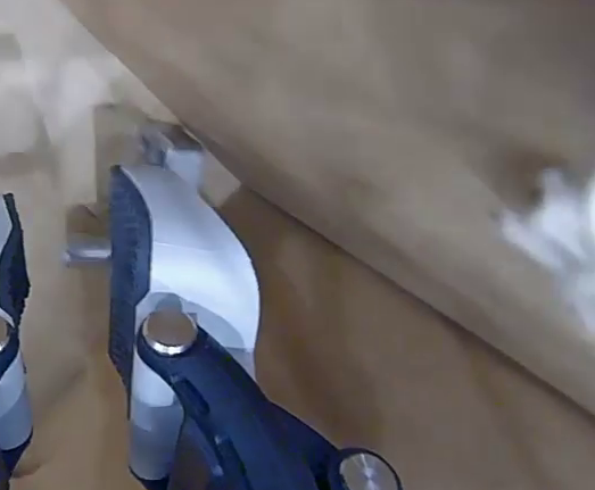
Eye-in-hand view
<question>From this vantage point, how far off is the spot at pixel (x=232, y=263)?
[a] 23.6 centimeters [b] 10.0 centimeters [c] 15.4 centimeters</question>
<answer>b</answer>
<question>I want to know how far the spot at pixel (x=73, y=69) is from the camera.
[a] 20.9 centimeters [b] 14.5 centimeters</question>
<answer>b</answer>
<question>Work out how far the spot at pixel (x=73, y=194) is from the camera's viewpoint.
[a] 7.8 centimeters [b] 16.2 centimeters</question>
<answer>b</answer>
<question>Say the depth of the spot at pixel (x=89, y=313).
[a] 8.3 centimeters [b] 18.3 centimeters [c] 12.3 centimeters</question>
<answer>b</answer>
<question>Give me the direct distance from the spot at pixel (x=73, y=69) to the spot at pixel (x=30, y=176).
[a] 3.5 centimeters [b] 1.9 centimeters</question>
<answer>a</answer>
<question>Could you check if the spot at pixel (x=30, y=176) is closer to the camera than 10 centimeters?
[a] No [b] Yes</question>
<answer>a</answer>
